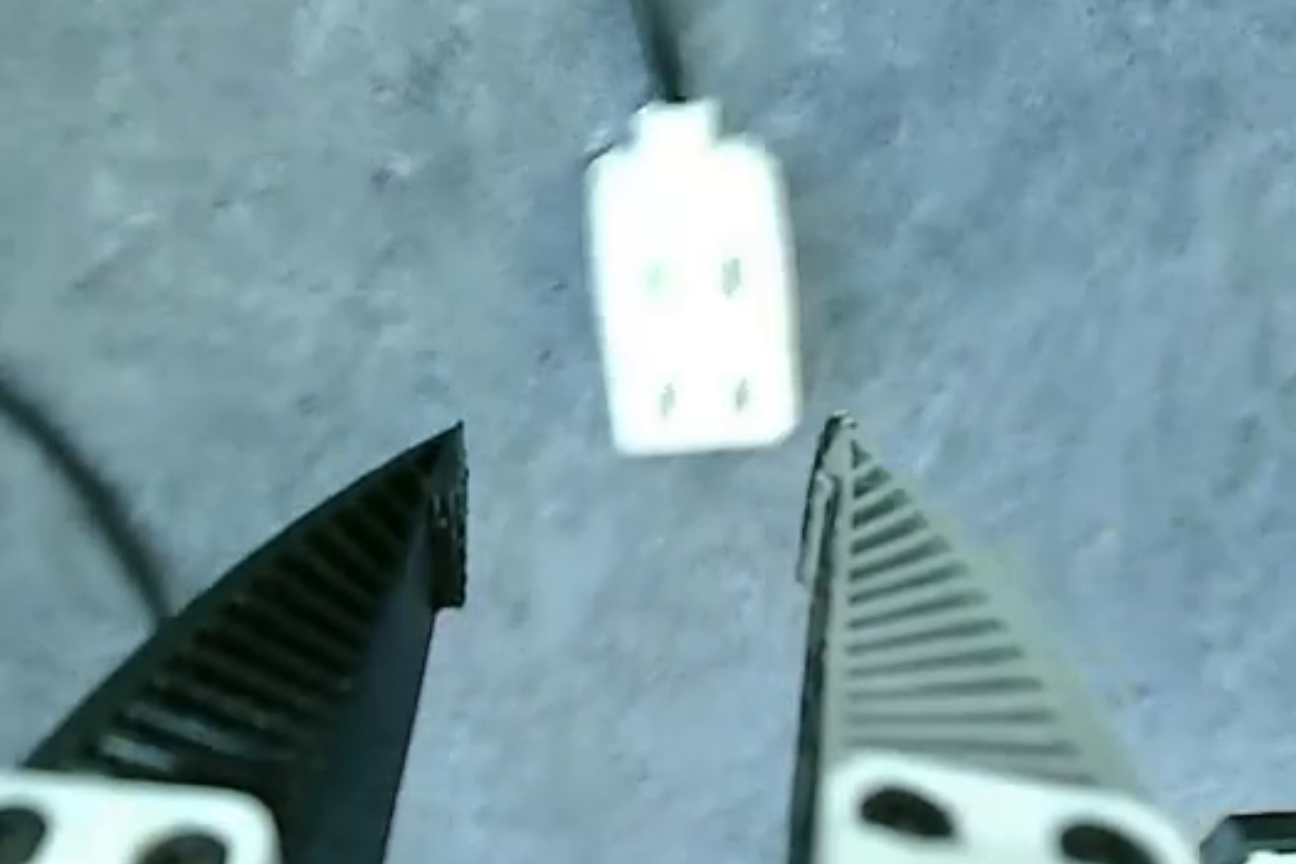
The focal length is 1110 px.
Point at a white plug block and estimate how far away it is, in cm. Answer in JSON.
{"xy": [689, 225], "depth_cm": 17.5}
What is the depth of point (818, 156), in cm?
18.2
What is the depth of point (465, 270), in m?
0.193
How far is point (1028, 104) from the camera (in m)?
0.176
